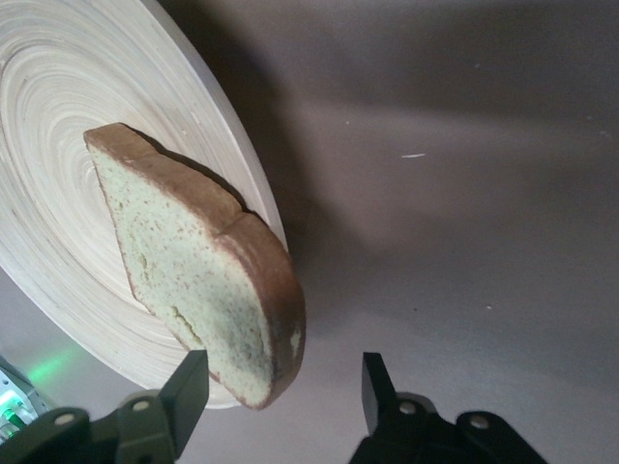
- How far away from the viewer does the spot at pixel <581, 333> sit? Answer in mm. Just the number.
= 150
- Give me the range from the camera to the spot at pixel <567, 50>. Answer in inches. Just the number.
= 4.3
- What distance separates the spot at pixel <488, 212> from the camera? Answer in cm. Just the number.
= 14.3
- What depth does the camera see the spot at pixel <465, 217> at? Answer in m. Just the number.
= 0.148
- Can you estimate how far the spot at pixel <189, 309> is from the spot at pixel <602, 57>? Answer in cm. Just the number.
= 18.6
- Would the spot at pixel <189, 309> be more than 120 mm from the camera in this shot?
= yep
